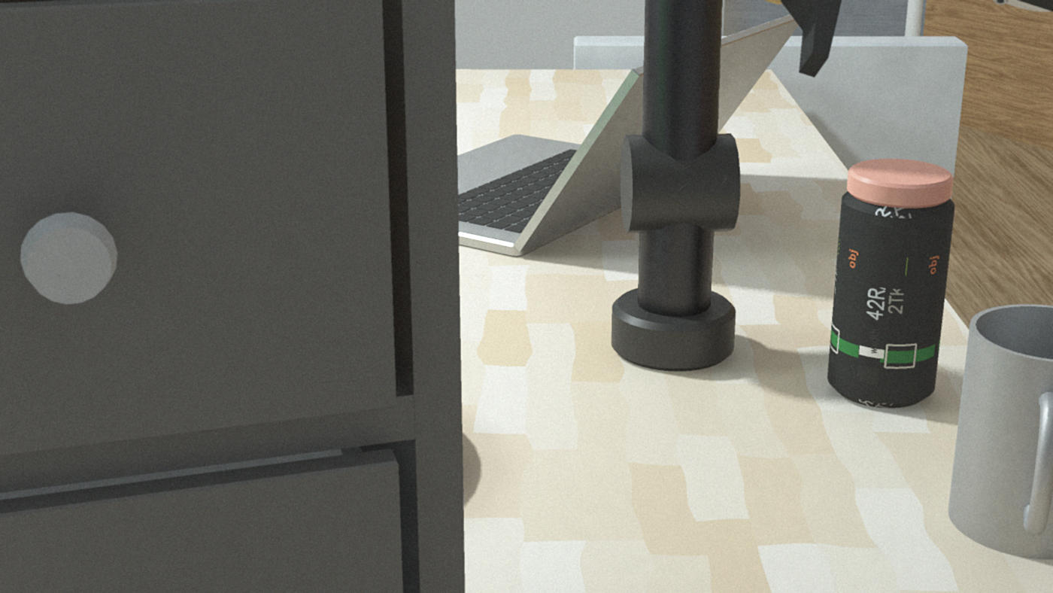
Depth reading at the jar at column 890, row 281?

Approximately 89.8 centimeters.

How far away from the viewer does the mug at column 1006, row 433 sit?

Approximately 74.3 centimeters.

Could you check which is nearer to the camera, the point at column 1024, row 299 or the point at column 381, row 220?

The point at column 381, row 220.

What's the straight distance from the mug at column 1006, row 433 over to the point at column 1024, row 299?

Approximately 277.6 centimeters.

